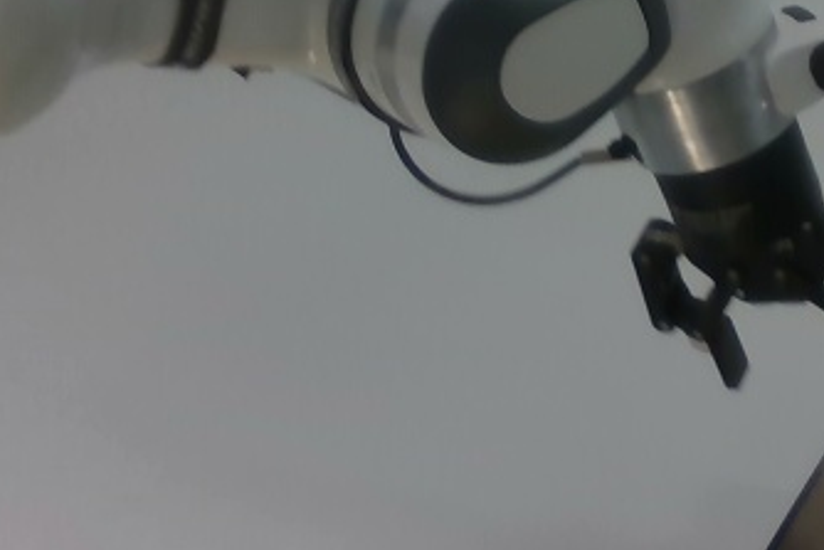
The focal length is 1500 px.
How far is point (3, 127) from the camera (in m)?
0.517
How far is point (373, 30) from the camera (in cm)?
63.4
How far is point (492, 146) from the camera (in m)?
0.615
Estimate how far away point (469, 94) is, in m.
0.599
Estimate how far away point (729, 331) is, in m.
0.809
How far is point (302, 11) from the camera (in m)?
0.680
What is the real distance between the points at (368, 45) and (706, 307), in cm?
24.6
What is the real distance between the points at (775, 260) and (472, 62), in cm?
22.4
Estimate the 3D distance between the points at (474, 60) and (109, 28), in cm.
15.0
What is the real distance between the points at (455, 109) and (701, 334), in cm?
25.5
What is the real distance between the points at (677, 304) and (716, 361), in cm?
3.7
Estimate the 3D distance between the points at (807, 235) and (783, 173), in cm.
4.1
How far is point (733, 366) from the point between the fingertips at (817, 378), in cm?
4.5
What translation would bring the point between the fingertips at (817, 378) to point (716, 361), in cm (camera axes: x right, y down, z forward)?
-5.3, -0.8, 0.8
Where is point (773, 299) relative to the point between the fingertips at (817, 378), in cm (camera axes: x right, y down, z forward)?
-2.9, -4.7, -3.6
